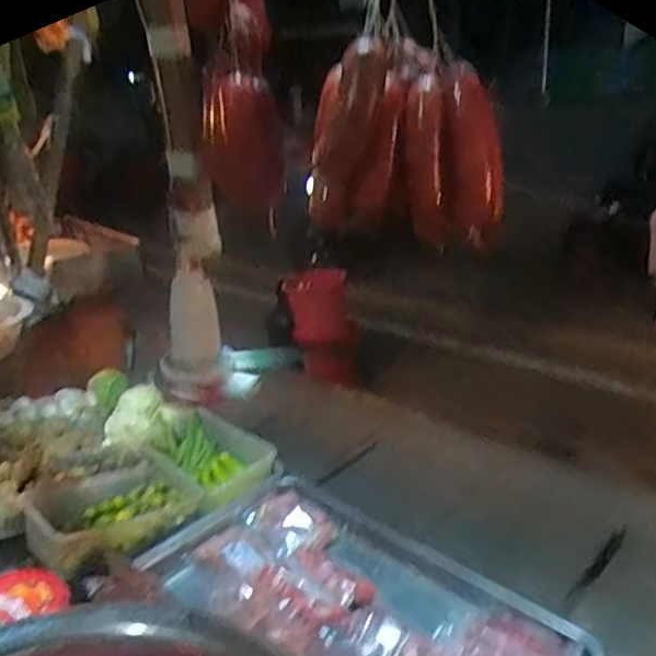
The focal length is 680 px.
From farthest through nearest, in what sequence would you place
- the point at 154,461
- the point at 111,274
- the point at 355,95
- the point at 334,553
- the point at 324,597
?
the point at 111,274
the point at 154,461
the point at 334,553
the point at 324,597
the point at 355,95

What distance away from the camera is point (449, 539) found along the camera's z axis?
7.500 ft

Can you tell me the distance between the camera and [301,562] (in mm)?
957

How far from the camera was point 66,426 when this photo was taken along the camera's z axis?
4.021 ft

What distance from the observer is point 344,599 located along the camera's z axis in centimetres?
90.9

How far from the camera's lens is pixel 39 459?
1.103 metres

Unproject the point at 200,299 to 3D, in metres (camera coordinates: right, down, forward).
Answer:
(-0.135, -0.030, 0.722)

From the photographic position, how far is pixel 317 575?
3.083 ft

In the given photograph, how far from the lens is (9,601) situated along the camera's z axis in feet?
2.726

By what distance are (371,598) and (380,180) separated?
66.6 cm

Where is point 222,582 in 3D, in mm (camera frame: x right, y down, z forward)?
(-147, 355, 950)

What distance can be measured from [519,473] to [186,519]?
1.539m

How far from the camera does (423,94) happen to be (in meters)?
0.433

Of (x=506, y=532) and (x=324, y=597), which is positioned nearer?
(x=324, y=597)

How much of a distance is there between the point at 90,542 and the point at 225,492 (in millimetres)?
224

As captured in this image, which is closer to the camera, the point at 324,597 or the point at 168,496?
the point at 324,597

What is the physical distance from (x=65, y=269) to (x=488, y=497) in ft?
5.051

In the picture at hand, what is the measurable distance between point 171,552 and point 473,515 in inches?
58.47

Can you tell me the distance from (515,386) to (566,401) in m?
0.189

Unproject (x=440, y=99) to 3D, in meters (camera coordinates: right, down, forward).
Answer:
(0.072, -0.147, 0.435)

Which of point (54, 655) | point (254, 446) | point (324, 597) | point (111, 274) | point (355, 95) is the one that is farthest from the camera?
point (111, 274)

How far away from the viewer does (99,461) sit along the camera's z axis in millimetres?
1182

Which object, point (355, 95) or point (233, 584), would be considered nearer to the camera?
point (355, 95)
